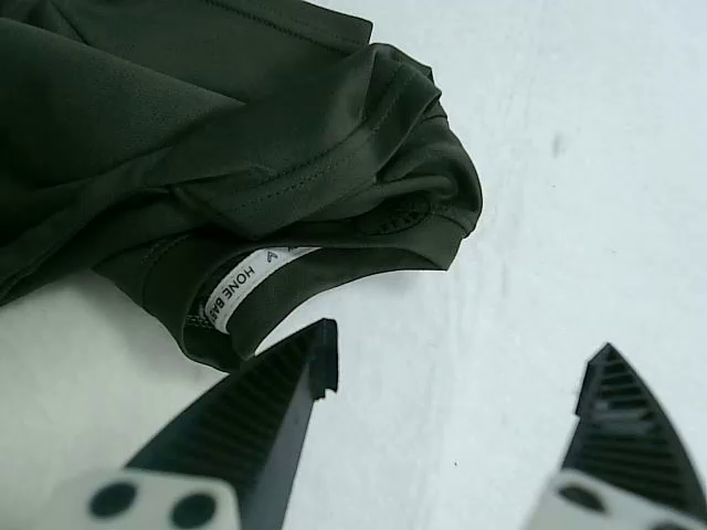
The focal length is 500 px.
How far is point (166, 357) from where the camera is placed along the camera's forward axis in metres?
0.195

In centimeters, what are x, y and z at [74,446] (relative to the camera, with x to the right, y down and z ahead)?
(-10.7, 6.7, 18.4)

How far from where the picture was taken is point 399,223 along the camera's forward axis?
196 millimetres

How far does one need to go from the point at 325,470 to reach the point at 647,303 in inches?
6.87

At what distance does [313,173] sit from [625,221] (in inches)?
6.61

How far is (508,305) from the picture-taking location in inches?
9.05

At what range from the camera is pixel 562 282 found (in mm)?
238

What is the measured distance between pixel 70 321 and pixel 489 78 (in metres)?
0.215

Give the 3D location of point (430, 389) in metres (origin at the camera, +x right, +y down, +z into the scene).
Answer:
(0.028, 0.054, 0.216)

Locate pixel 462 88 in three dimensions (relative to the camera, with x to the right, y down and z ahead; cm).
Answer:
(4.7, -8.6, 24.2)

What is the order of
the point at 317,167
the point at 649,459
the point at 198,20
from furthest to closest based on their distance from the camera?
the point at 198,20 → the point at 317,167 → the point at 649,459

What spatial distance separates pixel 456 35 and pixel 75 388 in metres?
0.228

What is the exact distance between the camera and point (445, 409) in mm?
216

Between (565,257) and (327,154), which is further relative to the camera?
(565,257)

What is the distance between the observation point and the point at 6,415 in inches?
7.09

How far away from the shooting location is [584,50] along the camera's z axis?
262 mm

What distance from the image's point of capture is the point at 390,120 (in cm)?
18.2

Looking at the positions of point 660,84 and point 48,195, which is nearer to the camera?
point 48,195

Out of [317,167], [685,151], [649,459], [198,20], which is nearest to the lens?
[649,459]

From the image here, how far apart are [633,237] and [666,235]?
0.066 ft

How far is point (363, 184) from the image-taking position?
0.602 ft

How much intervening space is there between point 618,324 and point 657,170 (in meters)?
0.086

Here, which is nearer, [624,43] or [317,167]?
[317,167]
